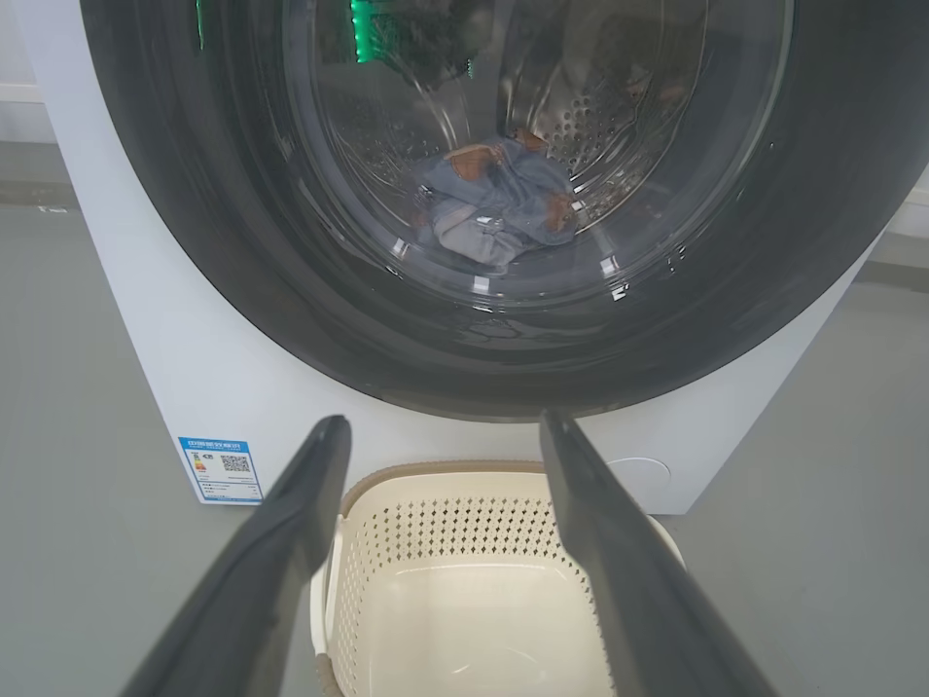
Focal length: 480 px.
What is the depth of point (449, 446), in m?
0.479
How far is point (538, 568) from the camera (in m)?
0.535
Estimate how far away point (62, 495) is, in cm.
52.9
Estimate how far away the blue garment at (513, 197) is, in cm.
42.8
